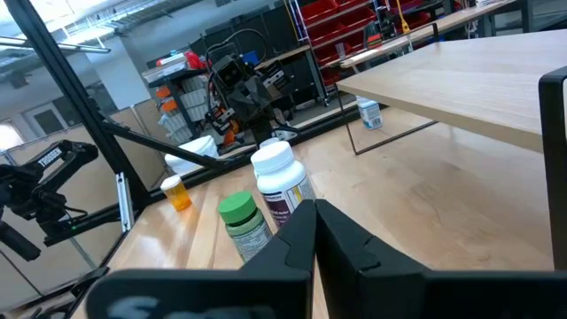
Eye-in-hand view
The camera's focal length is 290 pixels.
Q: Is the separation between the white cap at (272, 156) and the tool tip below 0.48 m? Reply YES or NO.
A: YES.
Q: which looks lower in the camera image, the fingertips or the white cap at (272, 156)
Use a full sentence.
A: In the camera image, the fingertips appear lower than the white cap at (272, 156).
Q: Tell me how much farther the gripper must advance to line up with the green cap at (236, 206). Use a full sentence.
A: The gripper's remaining advance to be level with the green cap at (236, 206) is 19.6 cm.
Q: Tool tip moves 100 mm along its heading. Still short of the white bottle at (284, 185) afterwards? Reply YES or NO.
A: YES.
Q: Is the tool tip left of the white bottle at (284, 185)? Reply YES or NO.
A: NO.
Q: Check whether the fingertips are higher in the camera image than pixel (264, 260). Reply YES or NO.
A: YES.
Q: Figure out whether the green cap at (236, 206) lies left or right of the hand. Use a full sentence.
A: Relative to the end effector, the green cap at (236, 206) falls on the left.
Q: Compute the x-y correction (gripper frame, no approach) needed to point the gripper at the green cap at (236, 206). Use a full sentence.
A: It's 6.6 cm to the left and 11.0 cm down in the gripper's frame.
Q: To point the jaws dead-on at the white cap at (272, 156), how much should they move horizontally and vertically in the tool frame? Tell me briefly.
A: You'd move 2.5 cm to the left and 5.3 cm down.
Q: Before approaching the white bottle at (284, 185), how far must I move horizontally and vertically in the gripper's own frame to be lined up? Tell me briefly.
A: Go 1.1 cm to the left and 8.2 cm down.
